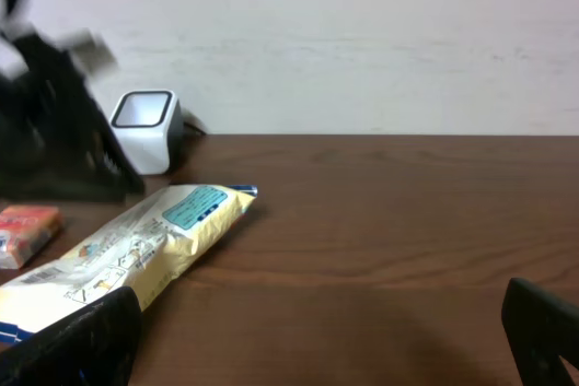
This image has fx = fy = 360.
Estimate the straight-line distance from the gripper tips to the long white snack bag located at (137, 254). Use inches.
Around 10.1 in, I'd say.
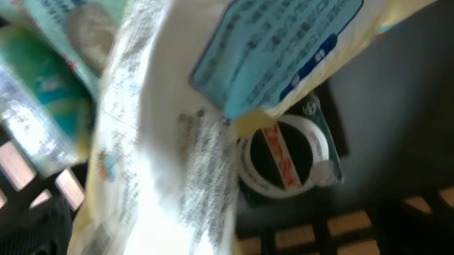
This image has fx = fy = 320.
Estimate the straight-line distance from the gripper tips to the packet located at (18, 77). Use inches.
Around 4.6 in, I'd say.
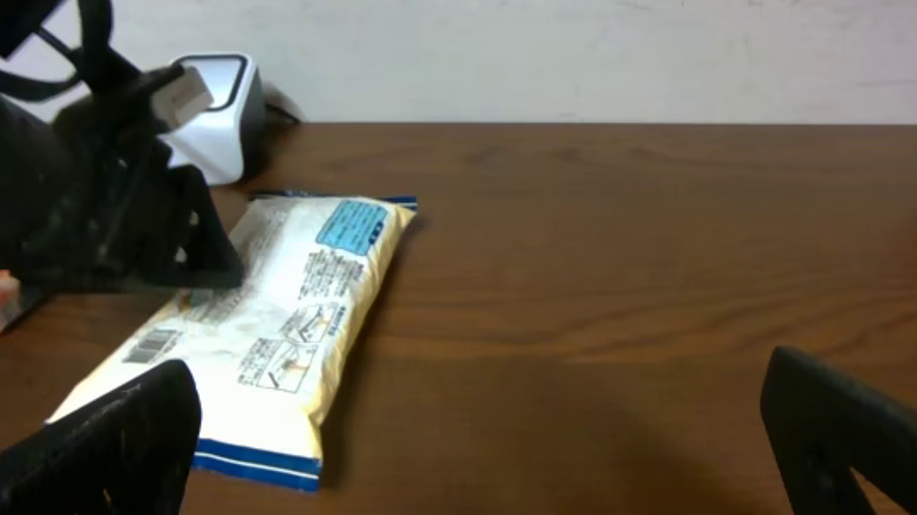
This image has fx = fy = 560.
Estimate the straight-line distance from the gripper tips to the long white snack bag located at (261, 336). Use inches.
Around 8.4 in, I'd say.
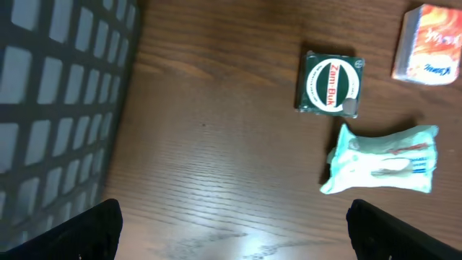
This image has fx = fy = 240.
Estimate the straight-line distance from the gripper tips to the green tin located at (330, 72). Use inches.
Around 8.0 in, I'd say.
